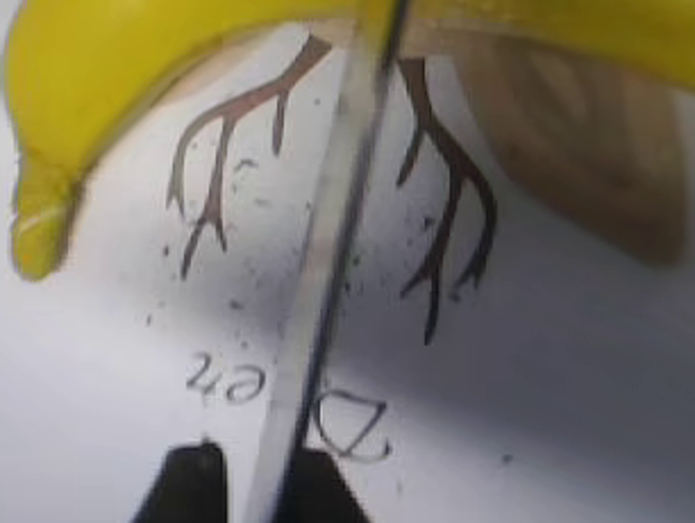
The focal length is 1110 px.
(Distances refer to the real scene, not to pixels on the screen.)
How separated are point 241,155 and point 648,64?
0.266ft

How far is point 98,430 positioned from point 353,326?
0.197 ft

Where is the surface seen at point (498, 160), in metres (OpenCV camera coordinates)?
(0.030, -0.021, 0.230)

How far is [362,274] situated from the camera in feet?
0.76

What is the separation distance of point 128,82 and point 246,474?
0.09 m

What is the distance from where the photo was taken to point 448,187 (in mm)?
231

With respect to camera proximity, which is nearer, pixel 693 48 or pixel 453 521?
pixel 693 48

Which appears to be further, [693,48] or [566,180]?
[566,180]

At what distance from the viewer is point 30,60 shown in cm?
20.5

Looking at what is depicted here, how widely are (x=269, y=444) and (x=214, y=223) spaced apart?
0.05 meters

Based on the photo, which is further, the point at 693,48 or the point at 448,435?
the point at 448,435

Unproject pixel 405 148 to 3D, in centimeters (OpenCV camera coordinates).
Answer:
(1.2, -2.3, 23.0)

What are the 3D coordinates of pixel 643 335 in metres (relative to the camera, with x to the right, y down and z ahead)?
(0.059, 0.015, 0.234)

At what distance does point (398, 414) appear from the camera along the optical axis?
0.24m

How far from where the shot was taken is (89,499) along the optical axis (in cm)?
24.1

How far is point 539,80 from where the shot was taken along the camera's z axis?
22.8 cm

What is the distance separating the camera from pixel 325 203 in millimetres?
231

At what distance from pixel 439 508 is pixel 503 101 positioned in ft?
0.28

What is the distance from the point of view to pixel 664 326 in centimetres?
23.4

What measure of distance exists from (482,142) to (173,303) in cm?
7.2

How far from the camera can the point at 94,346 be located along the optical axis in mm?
236
